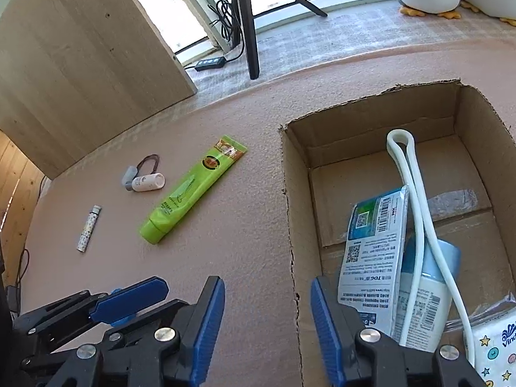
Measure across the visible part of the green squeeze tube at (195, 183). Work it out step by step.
Actual size ≈ 15.4 cm
Endpoints: (144, 238), (236, 141)
Apparent size = √((236 − 144)² + (238 − 141)²) = 134 px
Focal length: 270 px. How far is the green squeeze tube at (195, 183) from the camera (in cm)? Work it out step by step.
Depth = focal length × actual size ÷ apparent size = 270 × 15.4 ÷ 134 = 31.0 cm
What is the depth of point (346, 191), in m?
0.226
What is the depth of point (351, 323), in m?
0.085
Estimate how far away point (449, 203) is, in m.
0.183
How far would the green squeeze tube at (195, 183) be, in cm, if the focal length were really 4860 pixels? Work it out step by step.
Depth = focal length × actual size ÷ apparent size = 4860 × 15.4 ÷ 134 = 558.5 cm
